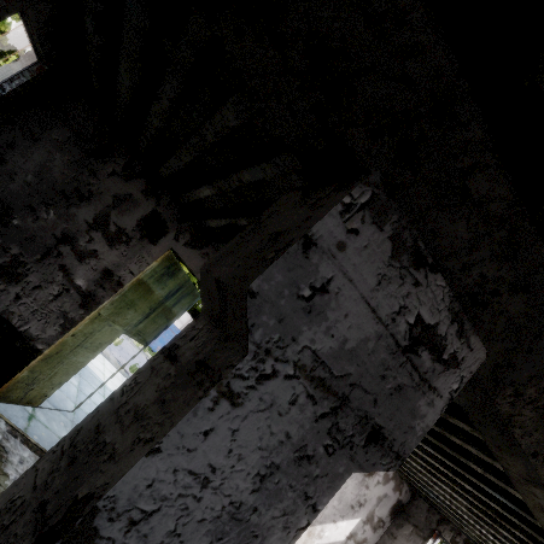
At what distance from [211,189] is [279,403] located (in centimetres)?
402

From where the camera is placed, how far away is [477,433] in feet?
12.3

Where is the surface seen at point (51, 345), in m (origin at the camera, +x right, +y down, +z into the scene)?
(-3.64, 1.20, 6.44)

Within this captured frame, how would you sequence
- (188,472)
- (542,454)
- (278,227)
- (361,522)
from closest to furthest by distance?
(188,472) → (278,227) → (542,454) → (361,522)

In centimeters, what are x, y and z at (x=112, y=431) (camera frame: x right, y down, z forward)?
(-48, 47, 118)

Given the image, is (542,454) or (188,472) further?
(542,454)

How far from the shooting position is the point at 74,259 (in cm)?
643

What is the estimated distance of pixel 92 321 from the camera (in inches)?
279

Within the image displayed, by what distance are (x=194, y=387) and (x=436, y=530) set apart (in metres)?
10.7

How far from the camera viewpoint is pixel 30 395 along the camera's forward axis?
7258 mm

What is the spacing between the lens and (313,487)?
3.85 ft

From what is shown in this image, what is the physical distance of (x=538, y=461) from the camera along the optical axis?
182cm

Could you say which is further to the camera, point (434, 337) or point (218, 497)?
point (434, 337)

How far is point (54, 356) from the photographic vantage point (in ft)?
22.9

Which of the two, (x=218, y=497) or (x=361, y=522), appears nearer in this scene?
(x=218, y=497)

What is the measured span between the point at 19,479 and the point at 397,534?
10.8 metres

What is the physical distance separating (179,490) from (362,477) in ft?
32.0

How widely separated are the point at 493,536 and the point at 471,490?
6.60 ft

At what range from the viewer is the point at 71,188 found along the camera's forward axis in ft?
20.7

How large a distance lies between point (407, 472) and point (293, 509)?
30.2 feet

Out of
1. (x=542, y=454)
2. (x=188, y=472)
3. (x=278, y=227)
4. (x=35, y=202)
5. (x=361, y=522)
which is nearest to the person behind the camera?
(x=188, y=472)

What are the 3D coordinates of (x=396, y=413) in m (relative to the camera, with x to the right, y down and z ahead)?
(0.40, 0.46, 1.27)

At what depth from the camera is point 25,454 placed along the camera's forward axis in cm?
633
